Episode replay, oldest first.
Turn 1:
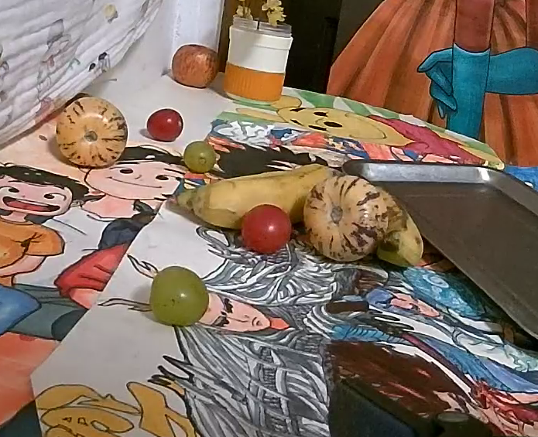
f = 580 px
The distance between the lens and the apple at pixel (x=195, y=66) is 74.6 cm.
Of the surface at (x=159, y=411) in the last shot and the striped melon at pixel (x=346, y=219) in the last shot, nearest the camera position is the surface at (x=159, y=411) in the last shot.
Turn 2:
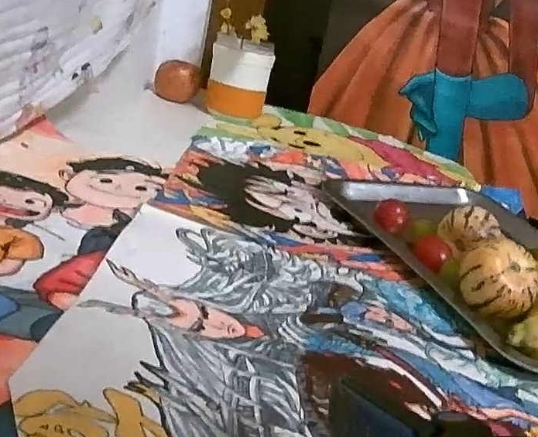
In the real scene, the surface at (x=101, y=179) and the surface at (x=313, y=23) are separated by 69.3 cm, point to point.
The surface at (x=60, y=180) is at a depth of 39.5 cm.
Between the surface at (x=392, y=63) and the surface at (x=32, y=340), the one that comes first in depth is the surface at (x=32, y=340).
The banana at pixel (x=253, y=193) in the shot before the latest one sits 34.7 cm from the camera.
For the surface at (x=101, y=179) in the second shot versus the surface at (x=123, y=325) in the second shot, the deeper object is the surface at (x=101, y=179) in the second shot.
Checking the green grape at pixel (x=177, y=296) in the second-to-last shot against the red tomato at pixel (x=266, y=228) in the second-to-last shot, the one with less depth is the green grape.
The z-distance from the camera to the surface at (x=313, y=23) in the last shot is 99.6 cm.
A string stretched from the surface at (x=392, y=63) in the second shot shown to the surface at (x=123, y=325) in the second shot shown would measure 88.0 cm.
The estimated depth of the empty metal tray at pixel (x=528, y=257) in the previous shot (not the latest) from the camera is 41.7 cm.
